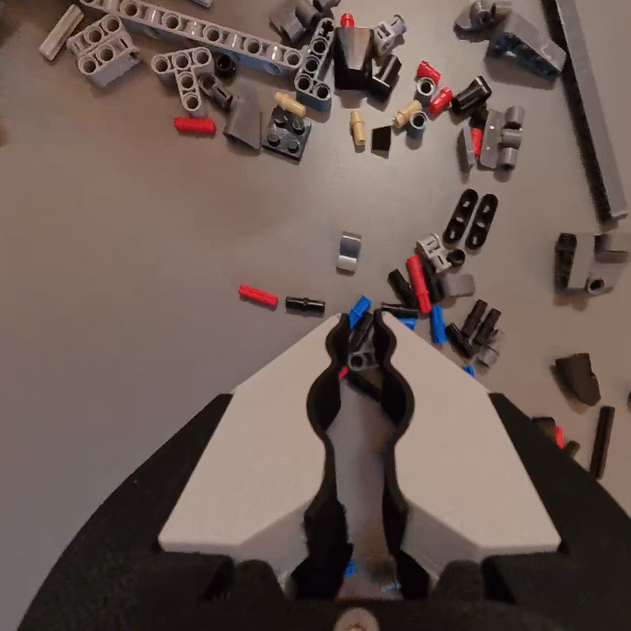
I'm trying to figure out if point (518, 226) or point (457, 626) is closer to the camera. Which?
The closer one is point (457, 626).
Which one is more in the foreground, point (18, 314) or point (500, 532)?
Point (500, 532) is closer.
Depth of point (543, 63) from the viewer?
It's 0.167 m away.
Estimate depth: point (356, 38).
Maybe 0.166 m.
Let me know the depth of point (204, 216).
0.178 m or so.
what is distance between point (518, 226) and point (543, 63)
Straight line: 0.065 m.
